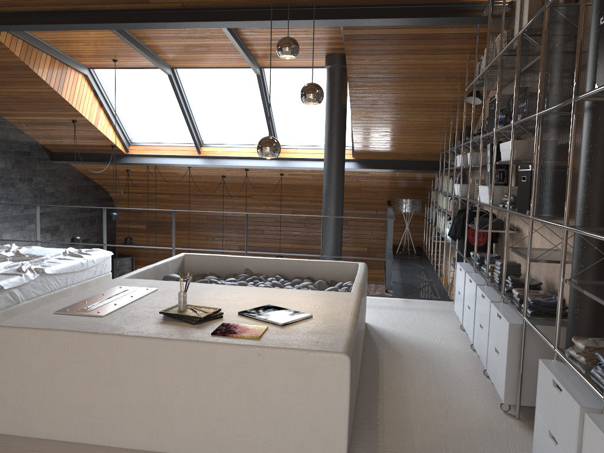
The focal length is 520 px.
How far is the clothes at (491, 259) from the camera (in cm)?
480.1
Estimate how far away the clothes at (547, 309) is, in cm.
311.2
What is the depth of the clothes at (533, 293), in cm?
337.2
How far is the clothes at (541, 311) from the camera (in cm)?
311.5
